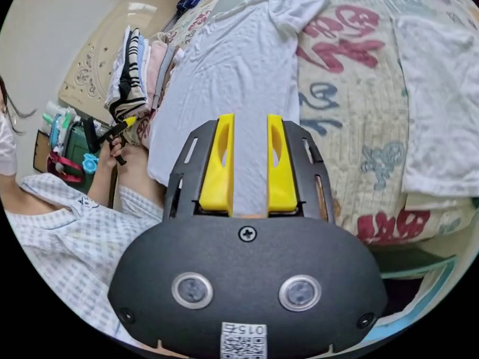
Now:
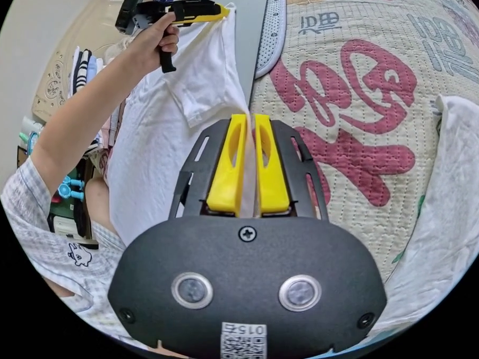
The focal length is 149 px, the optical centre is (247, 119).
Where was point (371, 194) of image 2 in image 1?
[366, 60]
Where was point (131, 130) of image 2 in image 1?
[186, 81]
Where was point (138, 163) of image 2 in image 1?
[198, 95]
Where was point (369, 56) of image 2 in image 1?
[349, 9]
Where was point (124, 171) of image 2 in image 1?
[177, 111]
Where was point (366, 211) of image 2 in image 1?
[367, 69]
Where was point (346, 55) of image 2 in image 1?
[337, 11]
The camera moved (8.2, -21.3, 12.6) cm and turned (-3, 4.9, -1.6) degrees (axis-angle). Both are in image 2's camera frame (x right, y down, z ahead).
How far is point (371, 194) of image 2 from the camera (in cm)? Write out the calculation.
In image 1: (366, 60)
Lens distortion: too large to triangulate
Depth: about 12.5 cm
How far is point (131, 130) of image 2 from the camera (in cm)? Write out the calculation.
In image 1: (186, 81)
Lens distortion: too large to triangulate
Depth: about 37.6 cm
